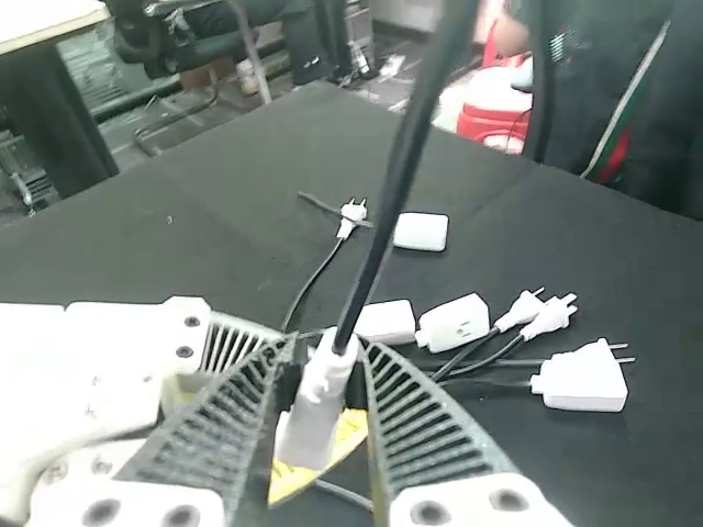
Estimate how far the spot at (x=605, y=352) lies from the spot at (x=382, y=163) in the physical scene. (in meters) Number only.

0.304

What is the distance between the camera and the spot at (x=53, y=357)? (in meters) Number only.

0.137

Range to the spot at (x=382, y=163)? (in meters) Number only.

0.550

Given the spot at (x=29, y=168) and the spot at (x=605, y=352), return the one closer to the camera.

spot at (x=605, y=352)

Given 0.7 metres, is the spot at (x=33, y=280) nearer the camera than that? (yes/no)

yes

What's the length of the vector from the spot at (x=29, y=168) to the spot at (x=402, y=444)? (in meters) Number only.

1.782

